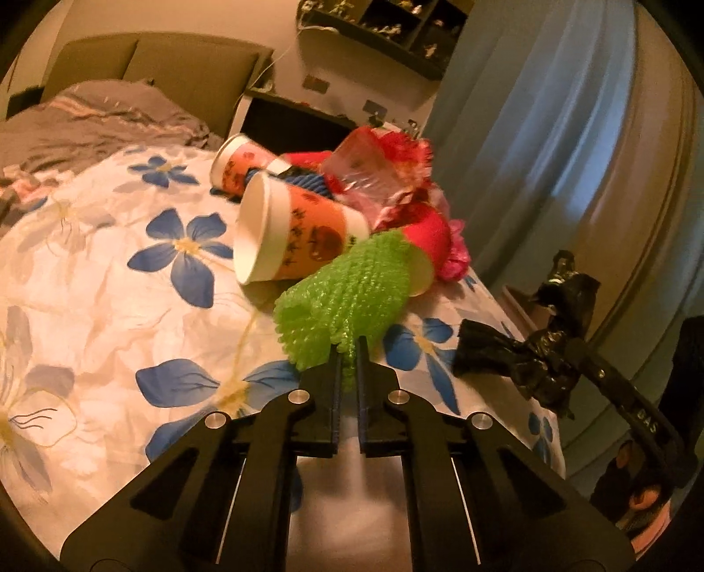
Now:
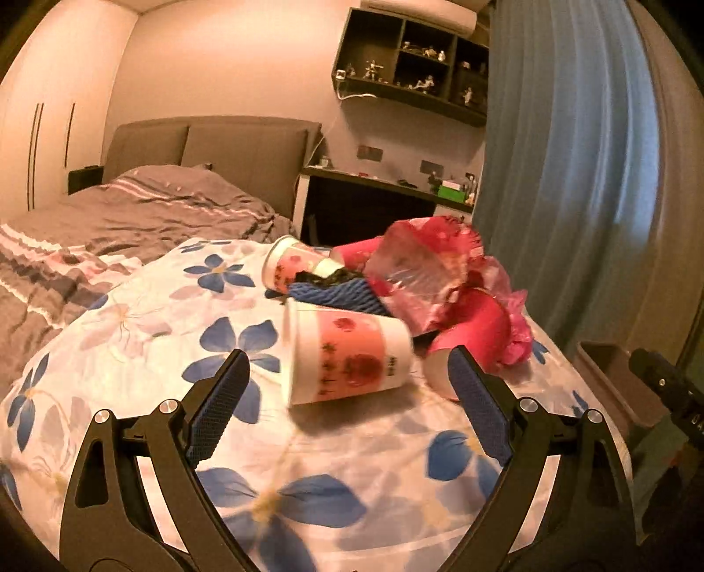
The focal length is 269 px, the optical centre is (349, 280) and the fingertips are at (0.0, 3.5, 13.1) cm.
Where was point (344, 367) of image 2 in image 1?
[310, 236]
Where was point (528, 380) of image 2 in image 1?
[462, 299]
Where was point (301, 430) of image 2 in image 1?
[260, 312]
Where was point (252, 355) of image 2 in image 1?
[201, 243]
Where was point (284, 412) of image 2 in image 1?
[240, 295]
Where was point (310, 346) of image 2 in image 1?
[281, 210]
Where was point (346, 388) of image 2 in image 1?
[308, 261]
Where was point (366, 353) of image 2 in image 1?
[330, 227]
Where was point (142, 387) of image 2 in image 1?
[84, 279]
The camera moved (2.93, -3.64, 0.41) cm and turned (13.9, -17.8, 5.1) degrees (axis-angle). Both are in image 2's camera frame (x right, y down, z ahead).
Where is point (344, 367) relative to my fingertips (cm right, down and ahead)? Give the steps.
Same point in image 1: (310, 236)
Lens distortion: small
Corrected for the turn = (310, 236) rotated by (-13.9, 17.8, -5.1) degrees = (394, 302)
Parallax in y = 302 - 367 = -65 px
Pixels from centre = 302 - 280 = 22 px
Depth = (focal length * move down - pixels from centre * move ahead) / parallax = (269 * (-3.64) - 22 * 0.41) / (-65) = (-979.16 - 9.02) / (-65) = -988.18 / (-65) = 15.2 cm
Right of the camera ≈ -0.3 cm
Down from the camera ≈ 5.1 cm
From the fingertips = (right, down, depth) - fingertips = (-0.3, 5.1, 15.2) - (0.0, 3.5, 13.1) = (-0.3, 1.6, 2.1) cm
Between the fingers? no
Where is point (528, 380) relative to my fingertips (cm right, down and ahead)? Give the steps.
Same point in image 1: (462, 299)
Lens distortion: too large to triangulate
Depth ≈ 22.9 cm
Right of the camera ≈ 19.5 cm
Down from the camera ≈ 10.9 cm
From the fingertips = (right, down, depth) - fingertips = (19.5, 10.9, 22.9) - (0.0, 3.5, 13.1) = (19.5, 7.4, 9.8) cm
Between the fingers? no
